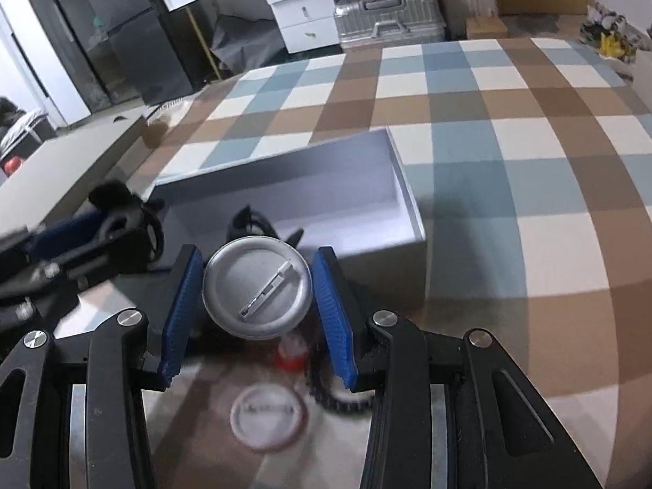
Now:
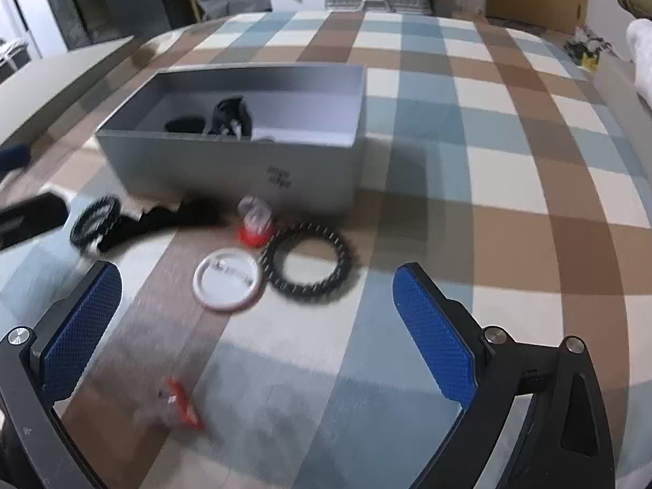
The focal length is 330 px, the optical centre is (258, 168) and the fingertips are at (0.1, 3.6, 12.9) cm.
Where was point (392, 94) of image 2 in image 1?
[427, 158]
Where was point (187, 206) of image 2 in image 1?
[208, 339]
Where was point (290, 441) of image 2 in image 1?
out of view
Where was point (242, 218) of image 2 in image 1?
[276, 340]
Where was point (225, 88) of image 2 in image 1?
[242, 187]
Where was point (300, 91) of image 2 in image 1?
[326, 174]
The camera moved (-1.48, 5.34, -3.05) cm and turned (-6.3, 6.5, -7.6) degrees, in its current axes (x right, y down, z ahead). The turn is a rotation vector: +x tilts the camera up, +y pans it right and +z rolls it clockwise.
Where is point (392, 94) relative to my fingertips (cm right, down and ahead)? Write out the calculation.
In image 1: (427, 158)
Lens distortion: too large to triangulate
Depth by eye ≈ 30.1 cm
Right of the camera ≈ 13.2 cm
Down from the camera ≈ -7.4 cm
From the fingertips = (right, down, depth) − fingertips = (13.2, -7.4, 30.1) − (0.1, 3.6, 12.9) = (13.1, -11.0, 17.2) cm
Between the fingers? no
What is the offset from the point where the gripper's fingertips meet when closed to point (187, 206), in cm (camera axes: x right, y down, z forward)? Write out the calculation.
In image 1: (208, 339)
Lens distortion: too large to triangulate
Depth by eye ≈ 22.4 cm
Right of the camera = (x − centre x) × depth / focal length = (187 − 258) × 22.4 / 330 = -4.8 cm
Down from the camera = (y − centre y) × depth / focal length = (206 − 168) × 22.4 / 330 = 2.6 cm
From the fingertips = (right, down, depth) − fingertips = (-4.8, 2.6, 22.4) − (0.1, 3.6, 12.9) = (-4.9, -1.0, 9.5) cm
Between the fingers? no
